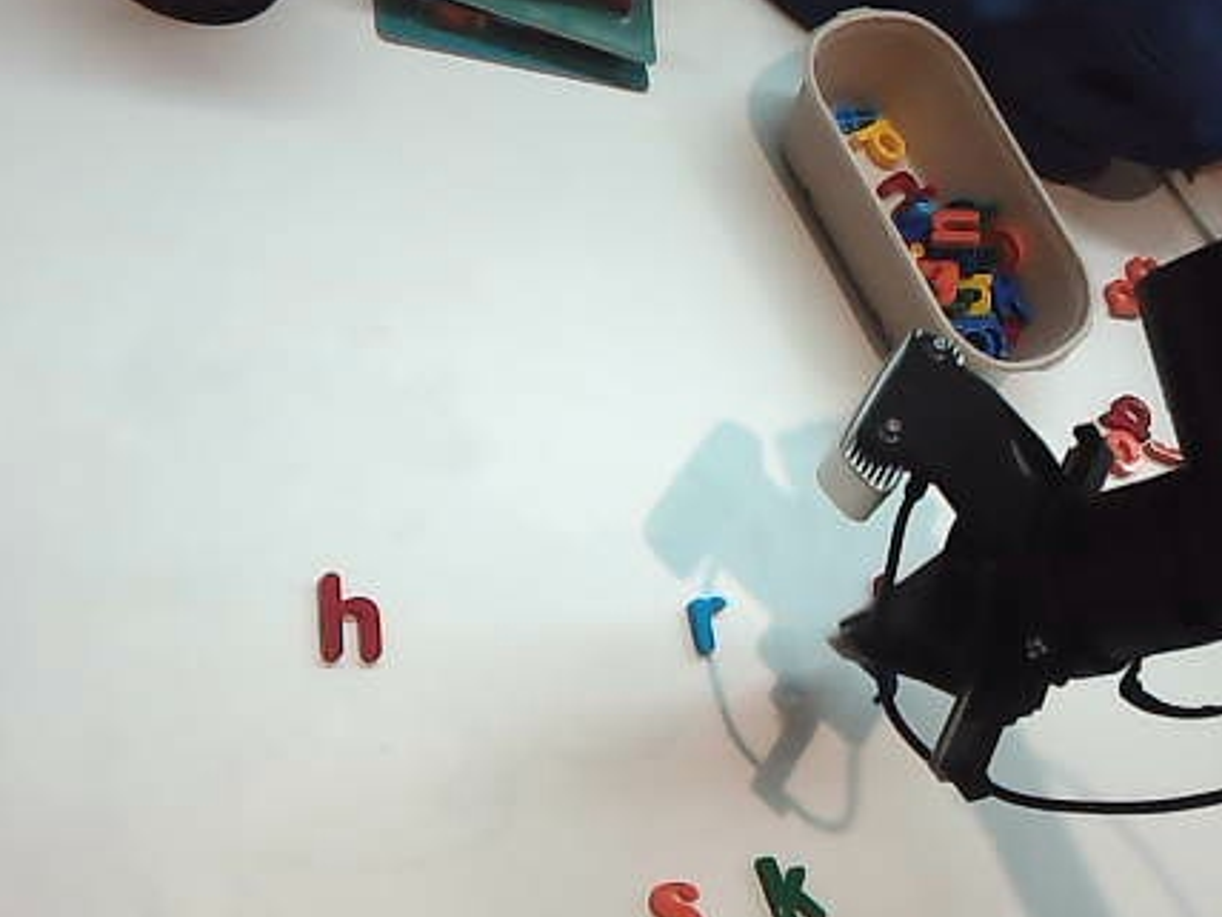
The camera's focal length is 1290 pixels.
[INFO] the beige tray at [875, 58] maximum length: 18.7 cm.
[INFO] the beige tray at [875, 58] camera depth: 64.7 cm.
